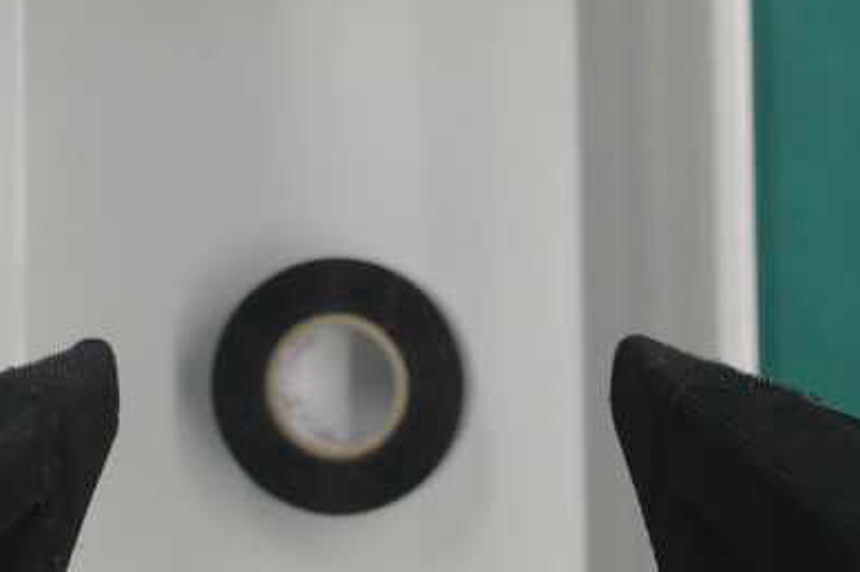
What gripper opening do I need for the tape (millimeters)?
I'd estimate 65 mm.

